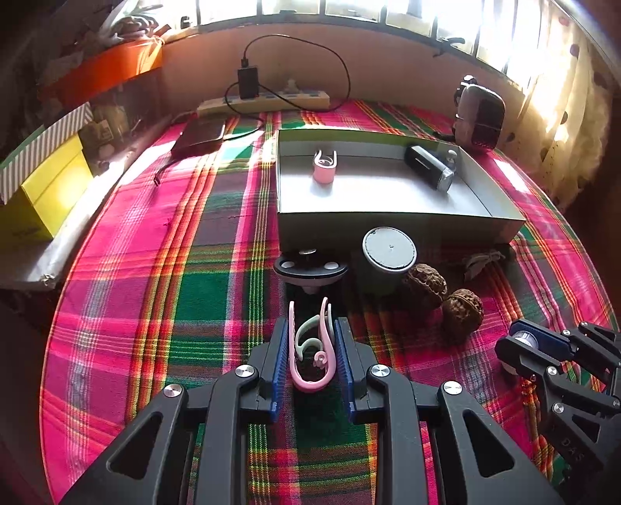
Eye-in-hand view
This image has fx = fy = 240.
Input: Measure the spot at pixel (474, 306) to the spot at pixel (420, 182), straight line. Report lengths in centimetres. Reply in plain English.
Output: Somewhere around 16.7 cm.
Input: When you look at this photo, can you tell me which of the two, the spot at pixel (133, 275) or the spot at pixel (420, 182), is positioned farther away from the camera that took it? Reply in plain English.
Output: the spot at pixel (420, 182)
Input: The spot at pixel (321, 425) closer than the spot at pixel (422, 183)? True or false?
Output: True
Input: What distance is the spot at pixel (474, 306) from the camera at? Report lengths in centimetres. Reply in plain English.
Output: 12.2 cm, roughly.
Input: What's the range from the camera to the spot at pixel (306, 58)? Report lengths in centimetres. Reply in plain English.
Output: Approximately 38.6 cm.
Input: Camera distance of the spot at pixel (266, 213)? Report lengths in centimetres. Reply in plain English.
Output: 19.6 cm or so.
Input: The spot at pixel (133, 275) and the spot at pixel (306, 58): distance? Report lengths in centimetres. Reply in plain English.
Output: 53.9 cm or so.
